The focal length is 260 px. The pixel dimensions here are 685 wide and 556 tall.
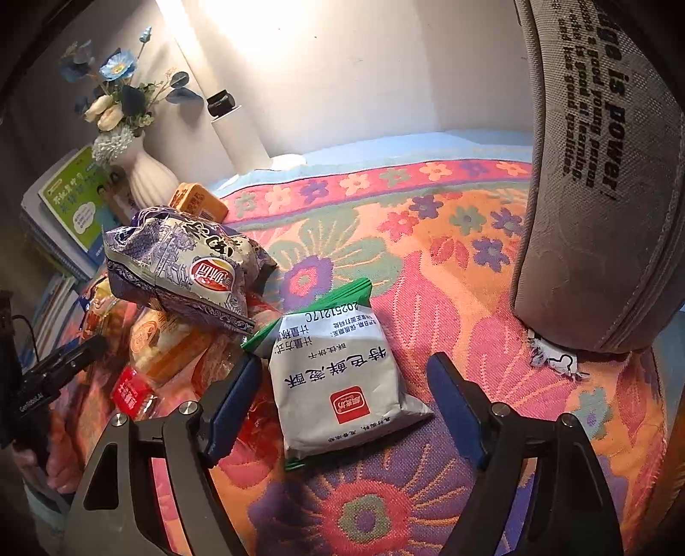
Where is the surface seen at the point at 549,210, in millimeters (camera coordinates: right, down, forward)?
(75, -27, 69)

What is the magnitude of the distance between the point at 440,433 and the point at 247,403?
0.080 meters

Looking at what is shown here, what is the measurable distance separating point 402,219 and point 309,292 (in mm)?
84

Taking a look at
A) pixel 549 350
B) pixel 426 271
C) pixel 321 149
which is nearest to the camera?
pixel 549 350

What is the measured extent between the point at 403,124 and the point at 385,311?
289mm

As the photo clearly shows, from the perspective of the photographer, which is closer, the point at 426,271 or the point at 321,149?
the point at 426,271

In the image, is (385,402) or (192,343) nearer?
(385,402)

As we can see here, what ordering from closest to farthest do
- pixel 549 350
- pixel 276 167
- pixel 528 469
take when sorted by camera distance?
1. pixel 528 469
2. pixel 549 350
3. pixel 276 167

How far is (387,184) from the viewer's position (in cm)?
21.2

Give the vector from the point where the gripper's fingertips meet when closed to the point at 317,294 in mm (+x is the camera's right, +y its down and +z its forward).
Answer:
(-16, -31, 34)

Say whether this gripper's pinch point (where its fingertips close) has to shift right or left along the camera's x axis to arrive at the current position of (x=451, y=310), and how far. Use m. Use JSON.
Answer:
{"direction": "right", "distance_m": 0.057}

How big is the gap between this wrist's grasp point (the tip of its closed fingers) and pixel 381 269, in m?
0.060

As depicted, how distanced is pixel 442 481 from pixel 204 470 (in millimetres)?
89

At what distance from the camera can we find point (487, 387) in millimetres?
98

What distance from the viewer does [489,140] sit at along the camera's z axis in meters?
0.256

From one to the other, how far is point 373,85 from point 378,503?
395mm

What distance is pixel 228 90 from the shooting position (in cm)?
28.1

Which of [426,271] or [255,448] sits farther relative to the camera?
[426,271]

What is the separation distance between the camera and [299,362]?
0.100 metres

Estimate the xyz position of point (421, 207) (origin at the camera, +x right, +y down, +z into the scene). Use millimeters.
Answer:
(61, -59, 184)

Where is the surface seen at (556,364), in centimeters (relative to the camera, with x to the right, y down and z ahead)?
(10.2, 3.7, 8.8)

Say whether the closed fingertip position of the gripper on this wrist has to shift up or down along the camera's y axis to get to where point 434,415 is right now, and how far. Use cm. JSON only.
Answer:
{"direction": "down", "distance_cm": 2.0}

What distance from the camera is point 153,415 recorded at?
135 mm

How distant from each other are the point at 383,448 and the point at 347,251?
0.125m

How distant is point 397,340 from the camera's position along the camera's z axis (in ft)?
0.419

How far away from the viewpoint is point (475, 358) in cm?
10.9

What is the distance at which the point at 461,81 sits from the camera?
22.9cm
